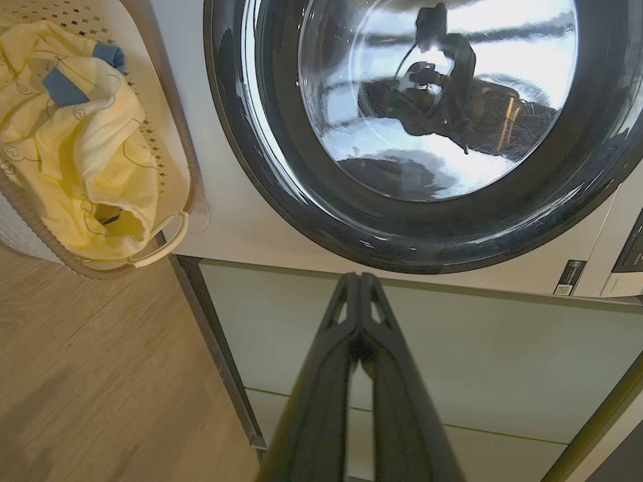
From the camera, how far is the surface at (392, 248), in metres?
0.428 m.
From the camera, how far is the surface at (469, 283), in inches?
The camera is 18.2 in from the surface at (469, 283).
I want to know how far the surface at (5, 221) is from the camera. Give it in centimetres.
Looks like 33.5 cm.
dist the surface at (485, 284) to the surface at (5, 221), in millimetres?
It's about 559 mm.
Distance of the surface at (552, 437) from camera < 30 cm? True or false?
False.
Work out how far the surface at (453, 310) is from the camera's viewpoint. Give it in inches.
Depth: 19.8 in.
